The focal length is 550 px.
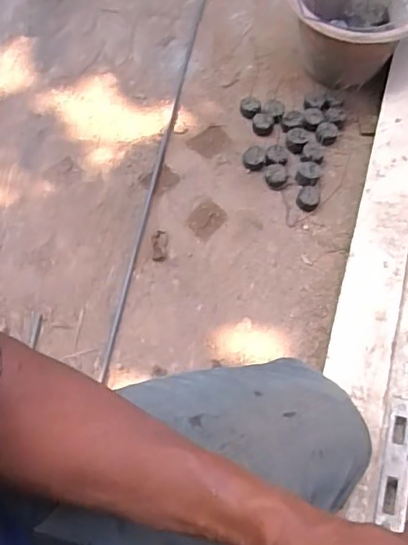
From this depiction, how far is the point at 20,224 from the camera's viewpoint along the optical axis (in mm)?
832

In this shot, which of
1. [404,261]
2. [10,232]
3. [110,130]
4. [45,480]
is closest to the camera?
[45,480]

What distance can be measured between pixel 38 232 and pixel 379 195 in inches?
19.93

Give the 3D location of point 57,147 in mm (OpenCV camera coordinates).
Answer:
(-236, -203, 893)

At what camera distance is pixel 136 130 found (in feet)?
2.993

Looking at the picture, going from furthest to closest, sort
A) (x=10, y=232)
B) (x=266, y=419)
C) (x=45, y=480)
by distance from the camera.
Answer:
(x=10, y=232) > (x=266, y=419) > (x=45, y=480)

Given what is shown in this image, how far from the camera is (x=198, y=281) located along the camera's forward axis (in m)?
0.795

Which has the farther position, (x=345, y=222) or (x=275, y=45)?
(x=275, y=45)

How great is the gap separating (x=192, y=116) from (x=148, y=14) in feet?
0.861

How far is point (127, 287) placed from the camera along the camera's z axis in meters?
0.787

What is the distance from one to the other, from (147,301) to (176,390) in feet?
0.955

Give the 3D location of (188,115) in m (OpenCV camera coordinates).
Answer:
(-0.026, -0.269, 0.928)

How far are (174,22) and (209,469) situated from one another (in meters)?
0.912

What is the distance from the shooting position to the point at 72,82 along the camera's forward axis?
0.957 metres

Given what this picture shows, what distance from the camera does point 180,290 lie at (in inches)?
30.99

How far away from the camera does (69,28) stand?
3.387 feet

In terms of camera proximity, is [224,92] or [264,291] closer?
[264,291]

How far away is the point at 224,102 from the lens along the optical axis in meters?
0.940

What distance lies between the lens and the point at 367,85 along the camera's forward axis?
900 millimetres

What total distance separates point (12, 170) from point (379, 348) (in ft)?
1.993

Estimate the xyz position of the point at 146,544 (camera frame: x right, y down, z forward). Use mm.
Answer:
(-42, 198, 413)

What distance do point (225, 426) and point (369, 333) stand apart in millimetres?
295
